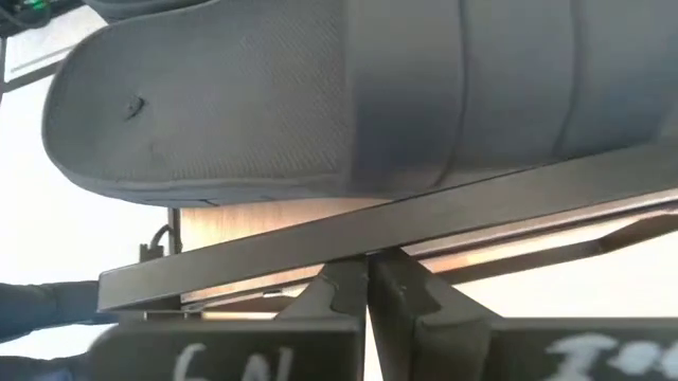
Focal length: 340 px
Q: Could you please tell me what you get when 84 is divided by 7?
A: It is 12.
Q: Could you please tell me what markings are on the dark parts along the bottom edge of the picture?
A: They have white, hand-drawn marks that look like lettering.
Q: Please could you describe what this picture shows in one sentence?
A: A close-up view shows a grey slipper above a slanted dark bar, with dark gripper parts at the bottom and a bright background.
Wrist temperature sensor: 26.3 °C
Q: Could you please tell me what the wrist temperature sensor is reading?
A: The wrist temperature sensor reads 26.3 °C.
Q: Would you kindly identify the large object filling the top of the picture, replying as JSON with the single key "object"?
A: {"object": "grey slipper"}
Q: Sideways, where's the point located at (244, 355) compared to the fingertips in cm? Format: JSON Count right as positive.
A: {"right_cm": -2.0}
